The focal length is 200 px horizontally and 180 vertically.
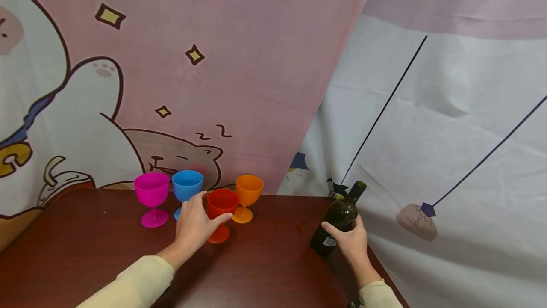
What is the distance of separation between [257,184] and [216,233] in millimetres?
210

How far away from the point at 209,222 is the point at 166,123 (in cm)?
32.6

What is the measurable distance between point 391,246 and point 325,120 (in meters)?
0.463

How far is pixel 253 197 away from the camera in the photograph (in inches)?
24.93

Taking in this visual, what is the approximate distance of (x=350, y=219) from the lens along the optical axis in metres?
0.542

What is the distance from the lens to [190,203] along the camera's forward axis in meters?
0.482

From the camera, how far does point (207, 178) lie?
71.5 centimetres

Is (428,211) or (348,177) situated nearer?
(428,211)

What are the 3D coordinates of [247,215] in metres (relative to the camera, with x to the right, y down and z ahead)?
(-0.070, 0.232, 0.704)

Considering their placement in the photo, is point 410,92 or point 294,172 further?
point 294,172

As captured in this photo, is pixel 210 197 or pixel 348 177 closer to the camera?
pixel 210 197

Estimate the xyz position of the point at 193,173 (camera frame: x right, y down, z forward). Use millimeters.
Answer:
(-222, 62, 598)

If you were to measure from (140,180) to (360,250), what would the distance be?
592mm

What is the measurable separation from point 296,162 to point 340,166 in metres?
0.218

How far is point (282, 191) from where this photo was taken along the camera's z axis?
0.834 meters

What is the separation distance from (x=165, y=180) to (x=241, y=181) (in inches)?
8.31

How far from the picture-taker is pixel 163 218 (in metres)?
0.620

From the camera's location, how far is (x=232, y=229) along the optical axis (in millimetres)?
648

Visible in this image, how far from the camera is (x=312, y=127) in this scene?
678mm

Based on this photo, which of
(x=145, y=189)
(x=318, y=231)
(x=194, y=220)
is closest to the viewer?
(x=194, y=220)

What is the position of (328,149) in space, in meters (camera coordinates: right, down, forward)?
(0.224, -0.025, 0.736)

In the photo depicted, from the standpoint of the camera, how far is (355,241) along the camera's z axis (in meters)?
0.506

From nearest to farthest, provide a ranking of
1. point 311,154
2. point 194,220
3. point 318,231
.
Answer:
point 194,220 → point 318,231 → point 311,154
